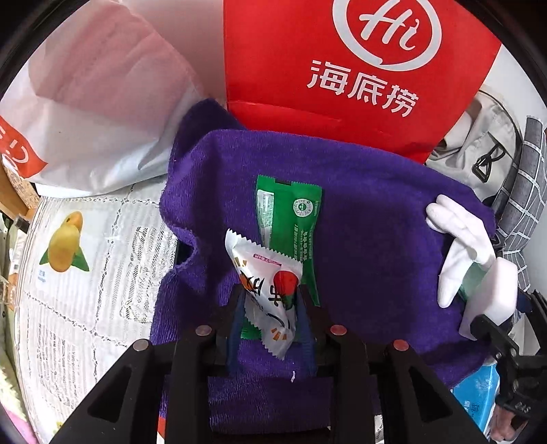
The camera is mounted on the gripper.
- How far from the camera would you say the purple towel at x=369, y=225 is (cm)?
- Close to 17.3 cm.
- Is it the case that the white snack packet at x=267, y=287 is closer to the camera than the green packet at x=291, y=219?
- yes
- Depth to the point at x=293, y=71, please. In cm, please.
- Estimated at 12.1 cm.
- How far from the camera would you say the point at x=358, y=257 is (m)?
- Depth: 0.160 m.
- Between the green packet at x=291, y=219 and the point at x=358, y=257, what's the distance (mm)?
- About 64 mm apart.
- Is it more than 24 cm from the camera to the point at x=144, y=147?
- no
